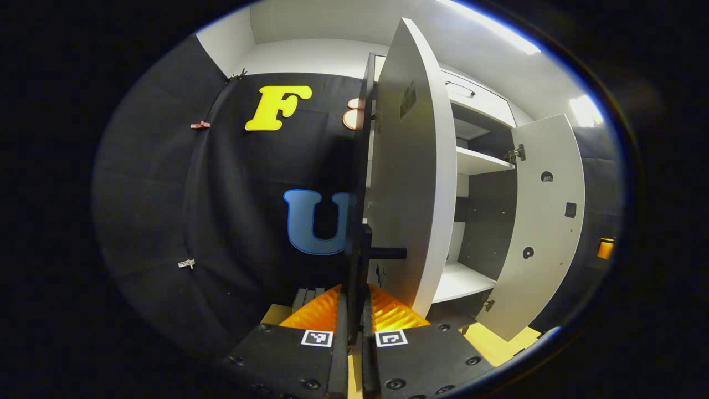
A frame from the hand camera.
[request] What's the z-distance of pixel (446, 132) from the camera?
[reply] ~9.1 cm
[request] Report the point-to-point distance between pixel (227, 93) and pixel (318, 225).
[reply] ~93.1 cm
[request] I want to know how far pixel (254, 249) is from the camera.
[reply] ~66.5 cm
